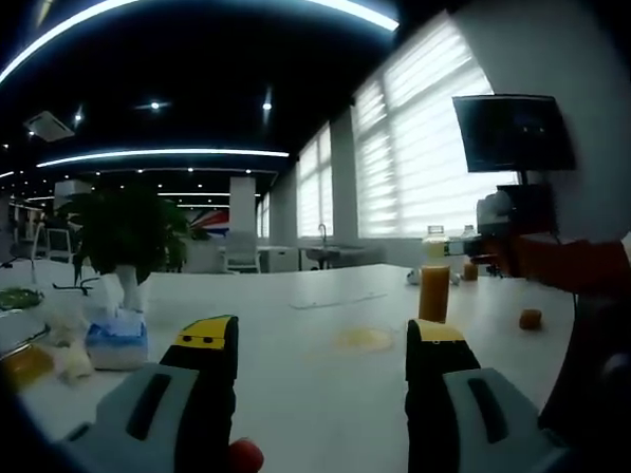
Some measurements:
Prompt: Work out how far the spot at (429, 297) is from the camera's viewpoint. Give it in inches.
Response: 16.6 in

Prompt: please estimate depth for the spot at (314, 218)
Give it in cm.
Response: 369.2 cm

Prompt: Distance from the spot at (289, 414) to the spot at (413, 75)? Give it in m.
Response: 2.285 m

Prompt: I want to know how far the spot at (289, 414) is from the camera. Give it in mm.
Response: 198 mm

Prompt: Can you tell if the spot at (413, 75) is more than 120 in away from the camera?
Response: no

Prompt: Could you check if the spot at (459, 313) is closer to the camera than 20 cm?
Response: no

